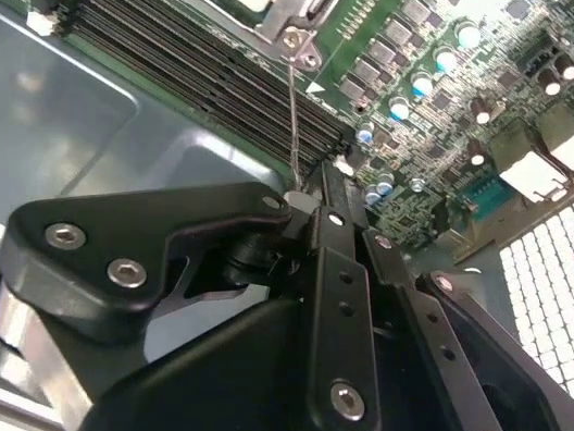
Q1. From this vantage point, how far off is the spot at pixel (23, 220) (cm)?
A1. 7 cm.

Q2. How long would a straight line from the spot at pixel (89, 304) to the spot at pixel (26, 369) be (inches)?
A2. 1 in.

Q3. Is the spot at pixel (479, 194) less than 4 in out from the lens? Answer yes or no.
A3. No.

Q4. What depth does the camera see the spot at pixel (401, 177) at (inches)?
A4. 9 in.

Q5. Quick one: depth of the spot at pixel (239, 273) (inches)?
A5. 4 in.

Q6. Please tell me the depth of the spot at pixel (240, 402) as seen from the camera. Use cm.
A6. 6 cm.

